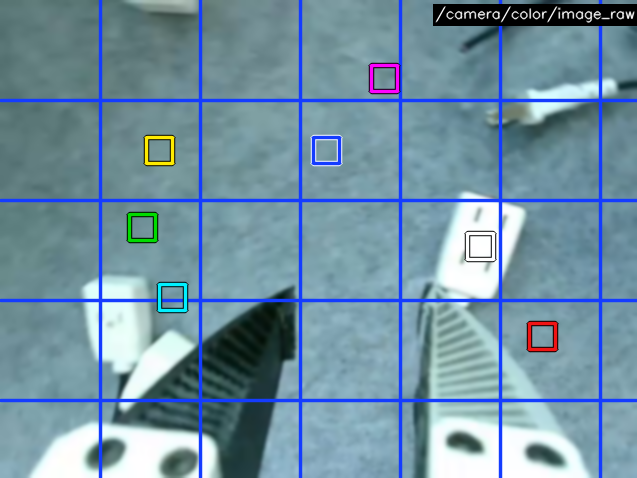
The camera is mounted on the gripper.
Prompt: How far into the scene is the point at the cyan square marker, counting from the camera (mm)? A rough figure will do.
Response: 264mm

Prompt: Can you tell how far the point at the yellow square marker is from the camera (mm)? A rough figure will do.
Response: 241mm

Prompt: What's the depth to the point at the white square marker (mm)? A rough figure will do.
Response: 217mm

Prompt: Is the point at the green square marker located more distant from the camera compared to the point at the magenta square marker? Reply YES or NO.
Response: YES

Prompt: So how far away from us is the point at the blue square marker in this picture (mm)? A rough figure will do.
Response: 233mm

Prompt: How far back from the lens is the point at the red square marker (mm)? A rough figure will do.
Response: 244mm

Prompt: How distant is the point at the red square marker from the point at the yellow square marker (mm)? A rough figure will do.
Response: 230mm

